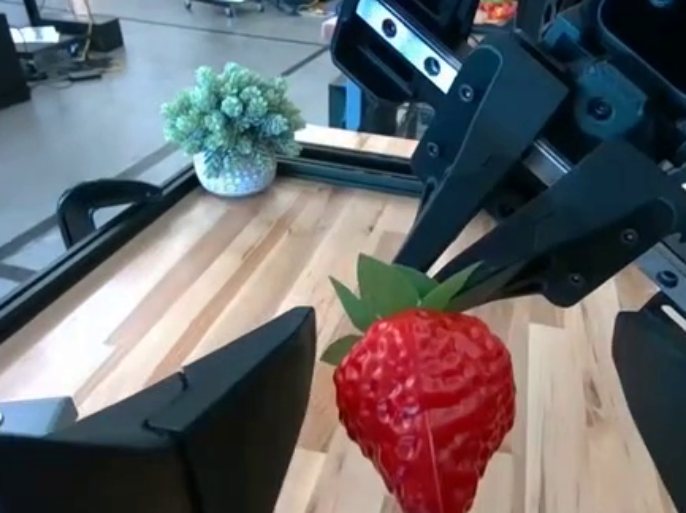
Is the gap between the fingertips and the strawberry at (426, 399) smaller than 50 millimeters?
Yes.
